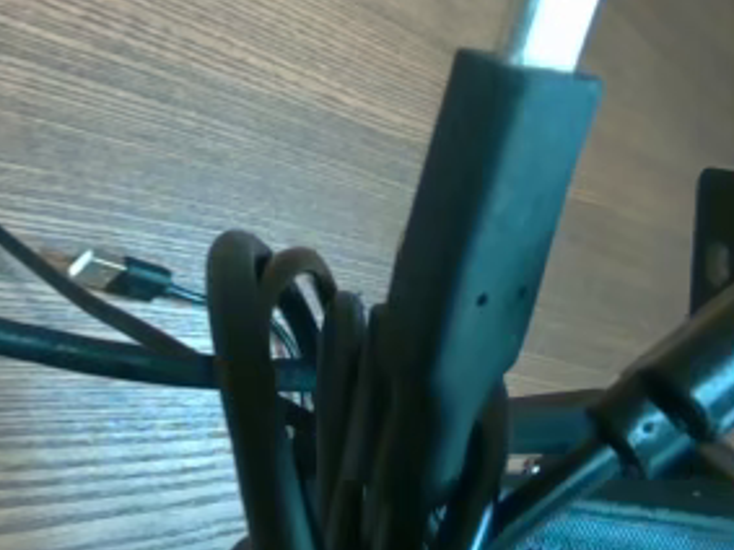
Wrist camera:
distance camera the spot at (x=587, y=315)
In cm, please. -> 51 cm
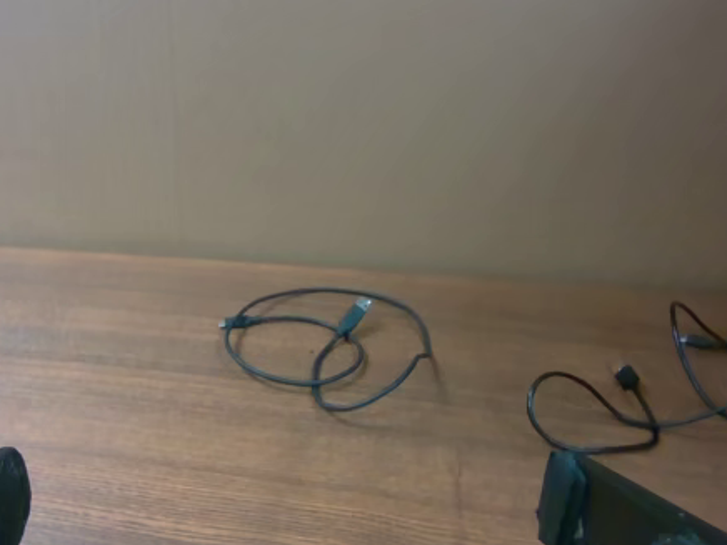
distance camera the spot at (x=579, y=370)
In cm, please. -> 47 cm
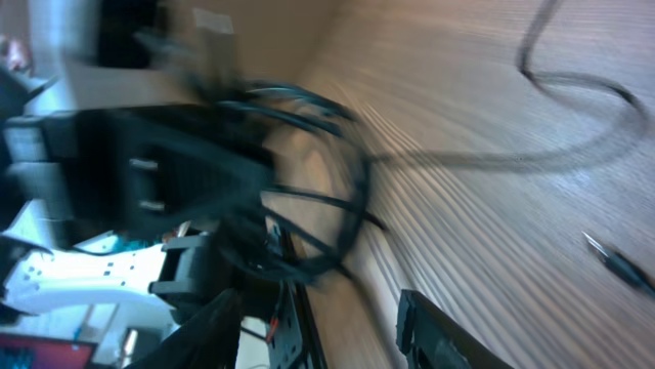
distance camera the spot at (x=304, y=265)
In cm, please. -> 46 cm
